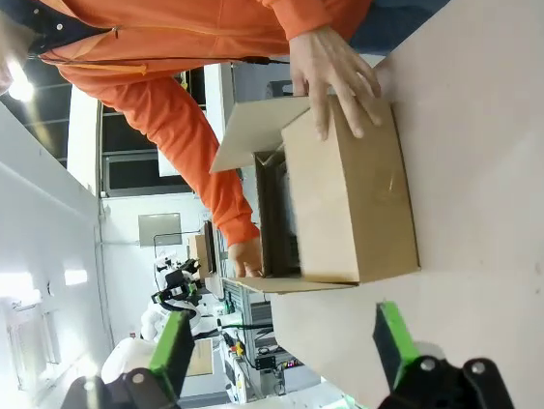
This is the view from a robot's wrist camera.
From the lens, the point at (526, 155) is about twenty-seven centimetres away.
The depth of the point at (6, 241) is two hundred twenty-six centimetres.
Measured from the camera, the point at (144, 164) is five hundred thirty centimetres away.
A string stretched from the point at (10, 375) to the point at (122, 186) would measure three hundred sixty-four centimetres.
The distance separating the point at (144, 164) and the point at (420, 375) is roughly five hundred sixty-five centimetres.
The scene depth at the point at (122, 186) is five hundred seventeen centimetres.
Looking at the point at (420, 375) and the point at (19, 390), the camera sits closer to the point at (420, 375).
The point at (10, 375) appears at a camera distance of one hundred ninety-two centimetres.
